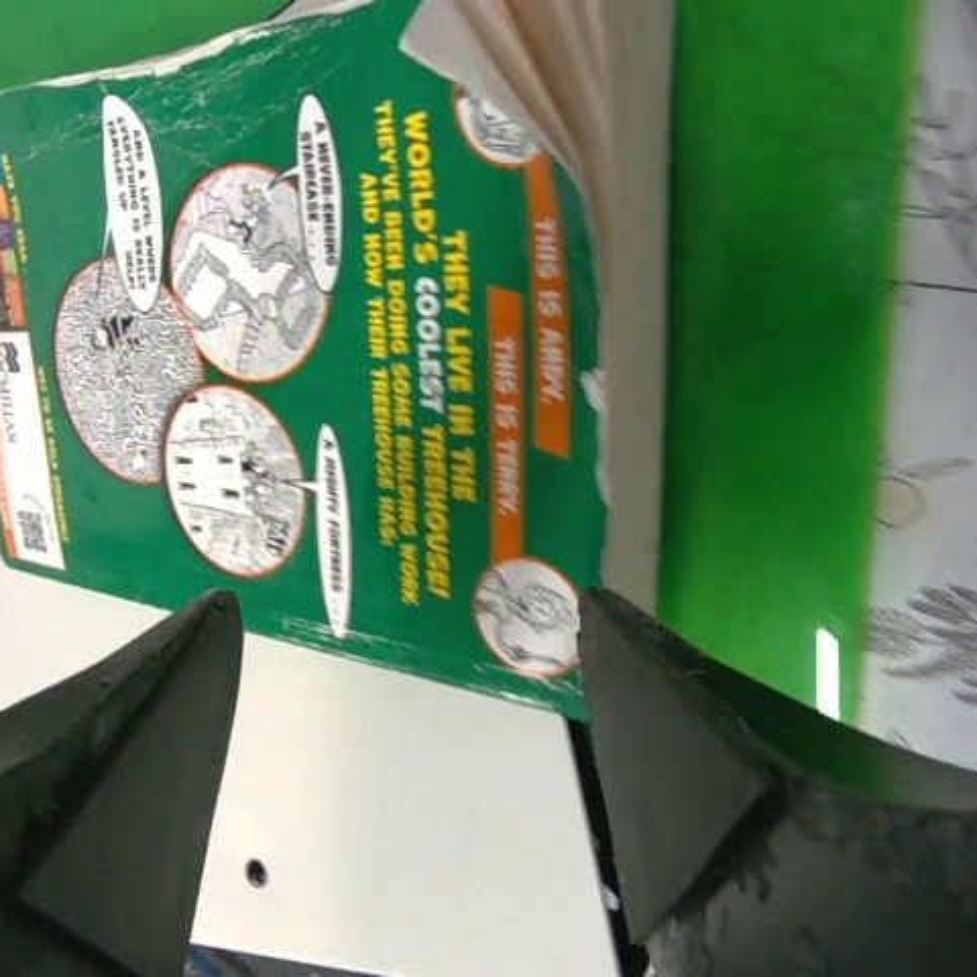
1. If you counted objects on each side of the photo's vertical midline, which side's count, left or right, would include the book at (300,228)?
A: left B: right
A
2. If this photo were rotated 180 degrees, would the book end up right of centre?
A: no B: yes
B
